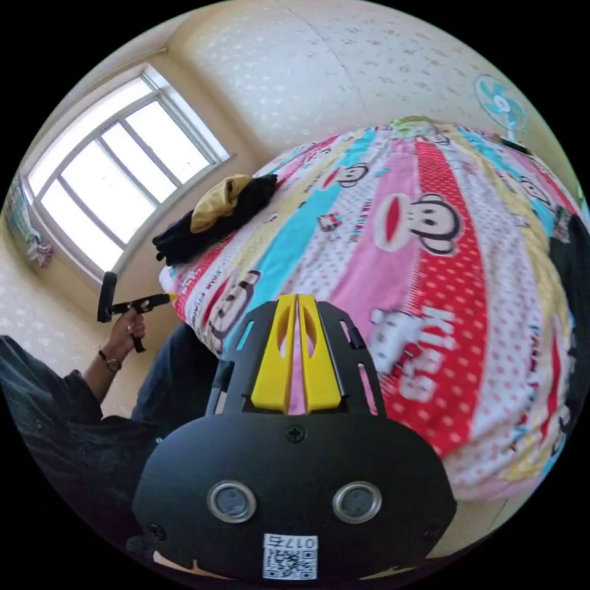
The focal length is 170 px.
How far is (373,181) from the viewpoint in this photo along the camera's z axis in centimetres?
40.9

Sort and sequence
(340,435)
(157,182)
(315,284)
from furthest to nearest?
1. (157,182)
2. (315,284)
3. (340,435)

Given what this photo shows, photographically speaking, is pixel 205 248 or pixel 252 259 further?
pixel 205 248

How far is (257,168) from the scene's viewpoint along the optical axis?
1561mm

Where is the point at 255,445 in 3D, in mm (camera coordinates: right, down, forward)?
(-11, 44, 40)

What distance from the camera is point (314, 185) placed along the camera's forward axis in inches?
21.72

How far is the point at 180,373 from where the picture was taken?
38.4cm

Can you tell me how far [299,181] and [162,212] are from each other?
145.0 centimetres

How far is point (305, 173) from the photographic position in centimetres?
66.2

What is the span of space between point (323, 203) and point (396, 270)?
1.086 ft

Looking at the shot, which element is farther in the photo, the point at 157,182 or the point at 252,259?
the point at 157,182

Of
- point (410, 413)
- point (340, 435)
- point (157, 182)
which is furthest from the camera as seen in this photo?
point (157, 182)

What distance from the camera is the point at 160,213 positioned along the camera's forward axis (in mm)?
1231

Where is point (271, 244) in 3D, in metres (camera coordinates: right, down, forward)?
(-0.058, -0.148, 0.442)

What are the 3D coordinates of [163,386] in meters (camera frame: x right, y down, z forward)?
(-0.355, 0.237, 0.360)

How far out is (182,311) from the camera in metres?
0.52

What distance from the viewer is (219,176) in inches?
55.44

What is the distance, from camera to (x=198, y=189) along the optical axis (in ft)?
4.45

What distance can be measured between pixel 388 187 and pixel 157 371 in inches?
32.85

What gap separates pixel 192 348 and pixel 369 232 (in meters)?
0.53

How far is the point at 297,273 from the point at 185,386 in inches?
15.99

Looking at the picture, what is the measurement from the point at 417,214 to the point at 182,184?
1982mm

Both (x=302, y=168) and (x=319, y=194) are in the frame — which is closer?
(x=319, y=194)
